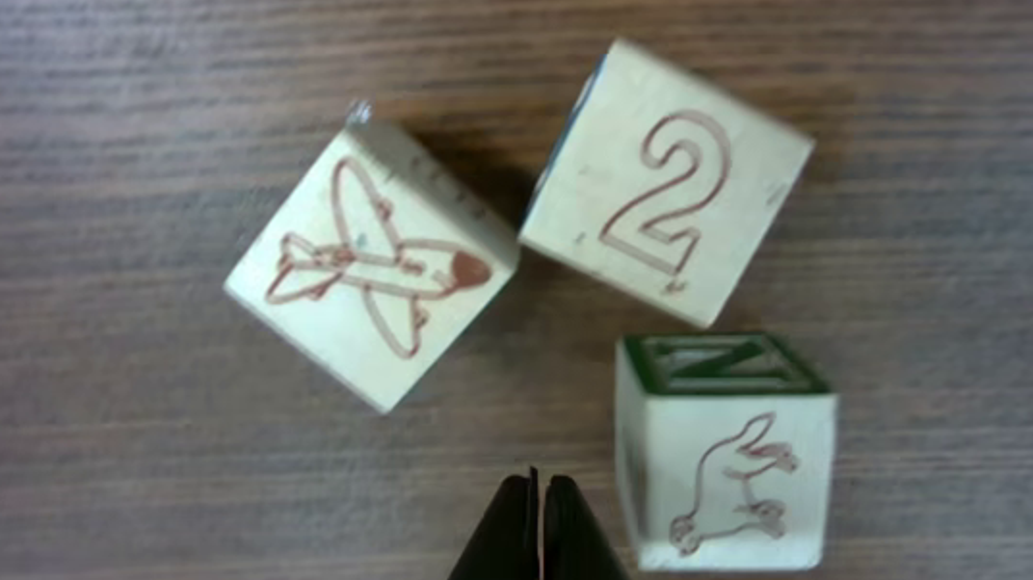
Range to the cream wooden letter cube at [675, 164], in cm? 8.3
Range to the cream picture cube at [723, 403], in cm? 9.2
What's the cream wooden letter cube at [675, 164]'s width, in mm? 30
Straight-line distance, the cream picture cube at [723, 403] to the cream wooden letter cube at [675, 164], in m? 0.036
